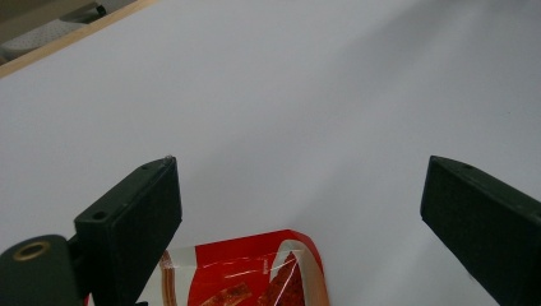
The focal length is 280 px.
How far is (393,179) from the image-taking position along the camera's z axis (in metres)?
0.168

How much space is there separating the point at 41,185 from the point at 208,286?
0.158 meters

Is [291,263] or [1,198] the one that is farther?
[1,198]

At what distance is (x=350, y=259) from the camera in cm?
14.3

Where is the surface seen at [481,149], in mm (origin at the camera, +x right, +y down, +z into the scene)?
(132, -2, 171)

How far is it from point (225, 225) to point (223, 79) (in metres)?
0.137

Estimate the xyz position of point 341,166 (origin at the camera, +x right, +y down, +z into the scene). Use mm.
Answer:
(45, 9, 178)

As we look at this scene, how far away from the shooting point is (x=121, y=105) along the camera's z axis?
244 millimetres

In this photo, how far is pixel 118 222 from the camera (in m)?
0.062

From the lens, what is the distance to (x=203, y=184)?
0.601 feet

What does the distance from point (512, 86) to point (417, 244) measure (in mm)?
148

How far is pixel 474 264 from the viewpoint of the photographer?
0.075 m

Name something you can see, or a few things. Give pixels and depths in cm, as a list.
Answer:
- packet (254,274): 13.3 cm

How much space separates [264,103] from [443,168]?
155 mm

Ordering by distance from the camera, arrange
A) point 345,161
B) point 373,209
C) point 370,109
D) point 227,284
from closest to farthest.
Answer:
1. point 227,284
2. point 373,209
3. point 345,161
4. point 370,109

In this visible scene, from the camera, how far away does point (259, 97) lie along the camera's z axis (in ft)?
0.744

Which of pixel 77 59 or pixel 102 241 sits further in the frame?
pixel 77 59

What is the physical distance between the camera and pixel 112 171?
20.0 centimetres
